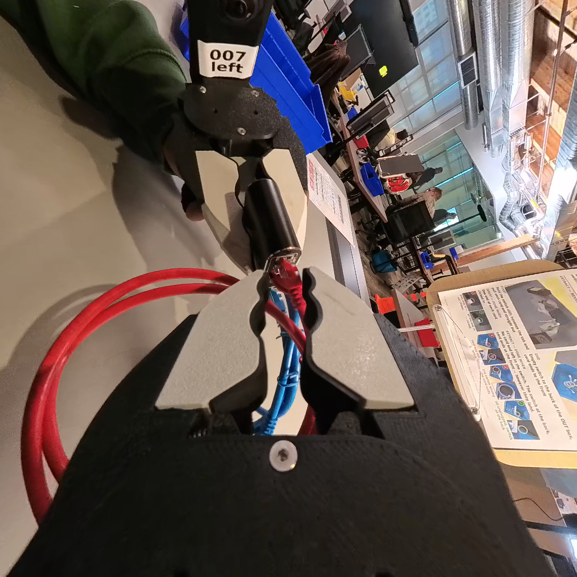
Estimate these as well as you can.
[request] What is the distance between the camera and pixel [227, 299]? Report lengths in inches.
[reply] 4.0 inches
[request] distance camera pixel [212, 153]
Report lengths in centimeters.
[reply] 17.0 centimeters
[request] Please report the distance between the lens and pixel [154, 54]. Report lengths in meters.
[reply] 0.219 meters
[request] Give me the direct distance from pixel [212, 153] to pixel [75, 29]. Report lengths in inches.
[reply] 6.8 inches
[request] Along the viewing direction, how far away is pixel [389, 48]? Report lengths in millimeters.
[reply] 4450 millimeters
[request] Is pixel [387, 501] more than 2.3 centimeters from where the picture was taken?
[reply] yes
